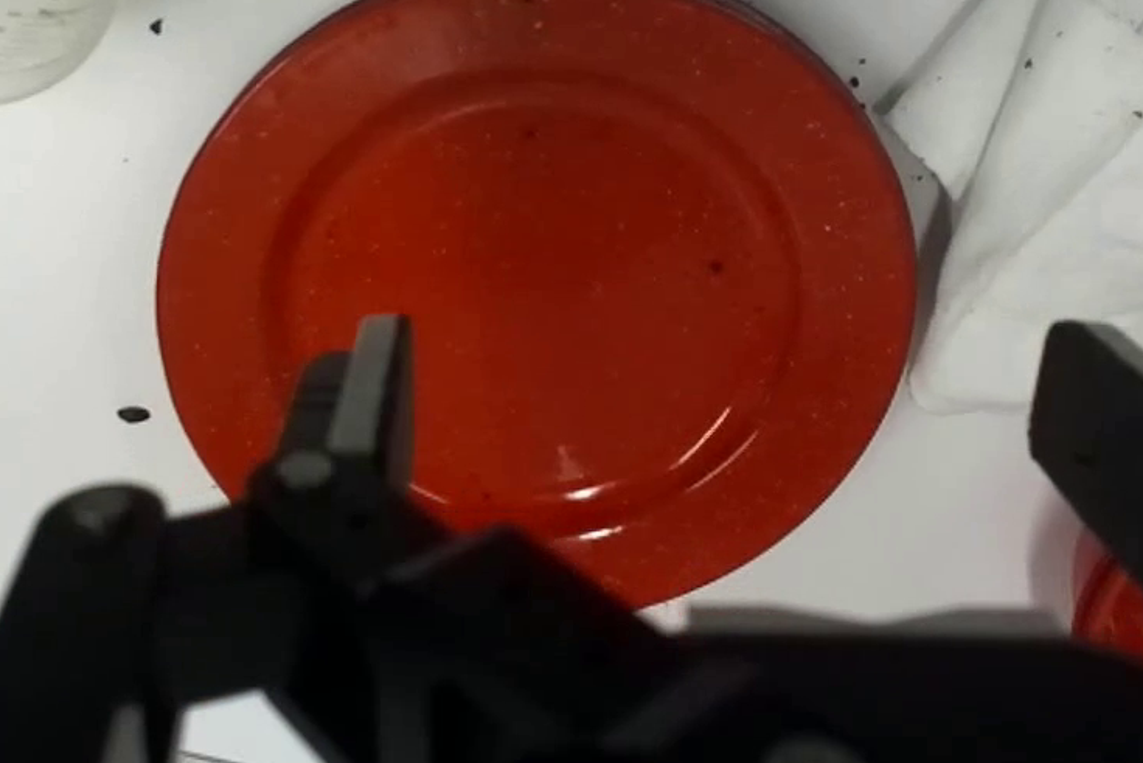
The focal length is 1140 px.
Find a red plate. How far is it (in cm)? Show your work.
Position in the image: (542, 159)
Edges: (197, 160), (902, 359)
Size in pixels = √((902 − 197)² + (359 − 160)²) = 733 px
True size ≈ 25.1 cm
Distance from the camera = focal length × true size / size in pixels = 1140 × 25.1 / 733 = 39.0 cm
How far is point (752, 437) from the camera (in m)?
0.422
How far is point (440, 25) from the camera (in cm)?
34.3
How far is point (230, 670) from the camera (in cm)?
11.2
